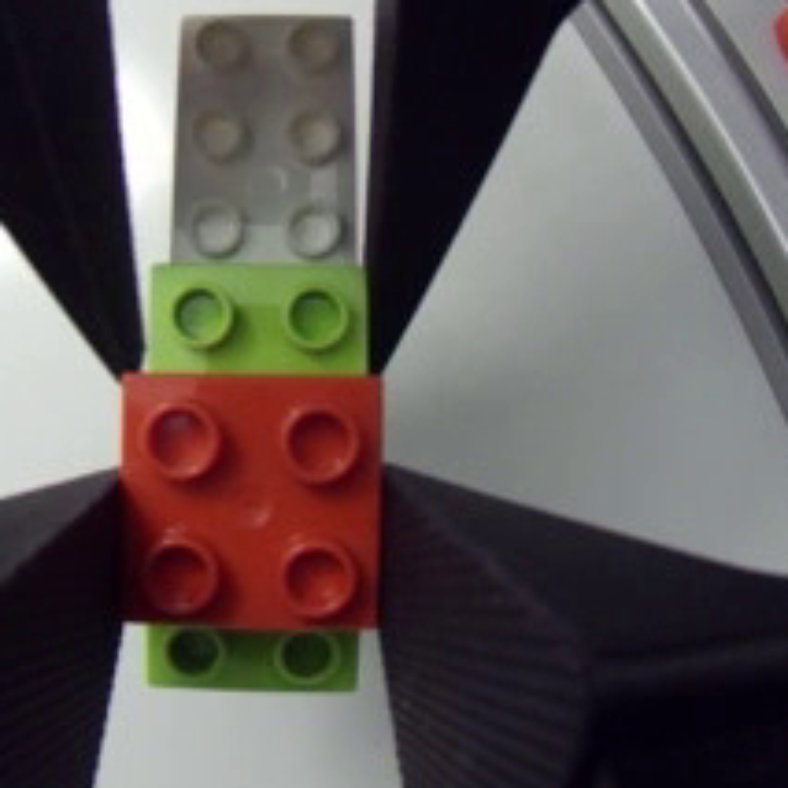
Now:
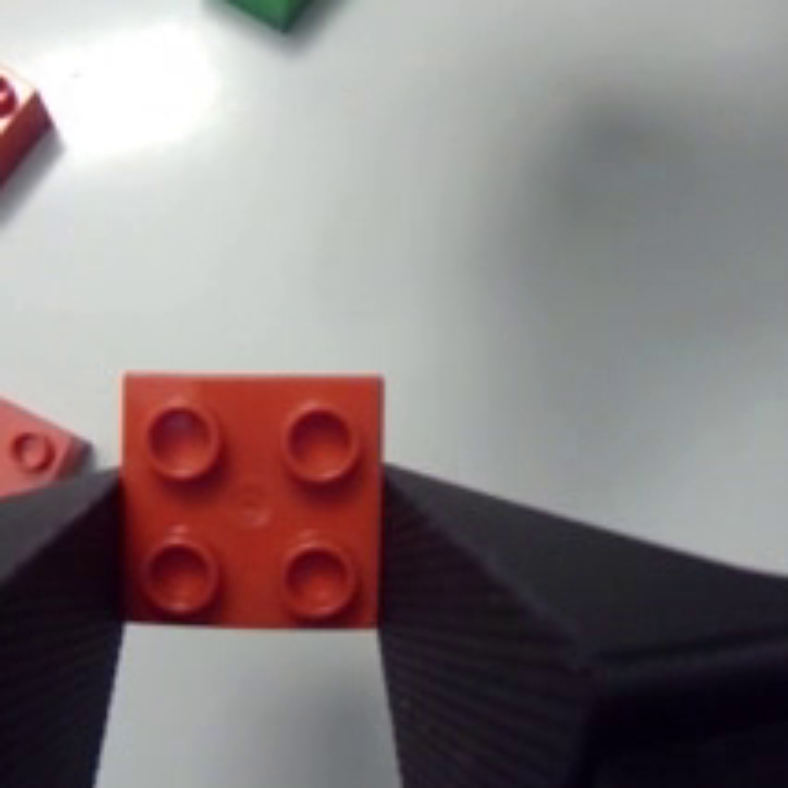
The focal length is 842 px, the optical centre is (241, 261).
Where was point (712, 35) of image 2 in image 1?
hidden
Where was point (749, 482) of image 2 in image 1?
hidden
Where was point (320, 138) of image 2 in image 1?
[12, 309]
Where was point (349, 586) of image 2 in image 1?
on the gripper
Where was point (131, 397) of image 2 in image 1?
on the gripper
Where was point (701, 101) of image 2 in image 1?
hidden
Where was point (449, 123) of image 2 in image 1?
hidden
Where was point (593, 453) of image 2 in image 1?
hidden
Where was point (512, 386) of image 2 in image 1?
hidden
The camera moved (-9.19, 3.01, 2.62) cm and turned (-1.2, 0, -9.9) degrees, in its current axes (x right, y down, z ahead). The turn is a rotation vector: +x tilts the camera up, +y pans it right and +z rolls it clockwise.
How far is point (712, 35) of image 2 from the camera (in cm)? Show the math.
In image 1: hidden, so can't triangulate
Estimated depth ~ 23.3 cm
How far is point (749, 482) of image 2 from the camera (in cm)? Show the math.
In image 1: hidden, so can't triangulate
Estimated depth ~ 19.5 cm
